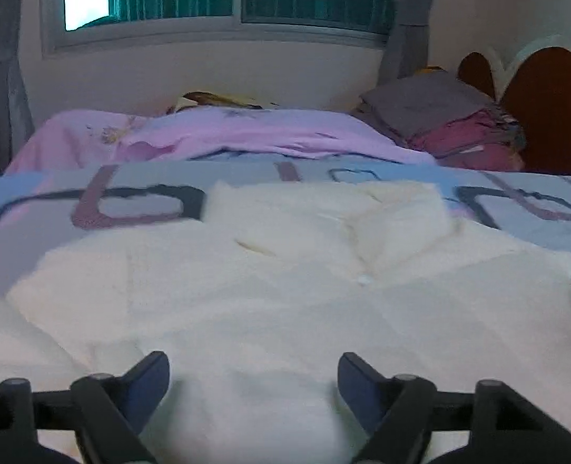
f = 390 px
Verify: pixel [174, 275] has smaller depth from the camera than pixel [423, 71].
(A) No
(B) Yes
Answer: (B)
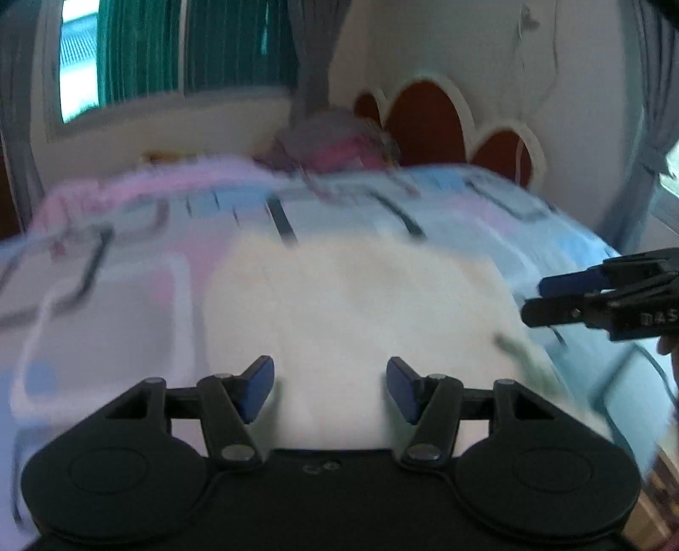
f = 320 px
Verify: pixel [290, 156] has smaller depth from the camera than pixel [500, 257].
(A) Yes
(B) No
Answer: (B)
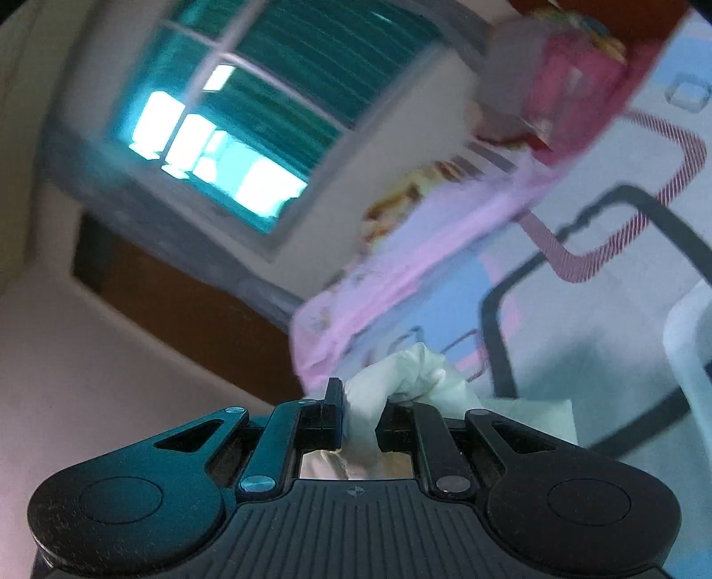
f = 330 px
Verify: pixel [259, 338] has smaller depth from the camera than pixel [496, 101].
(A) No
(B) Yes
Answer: (A)
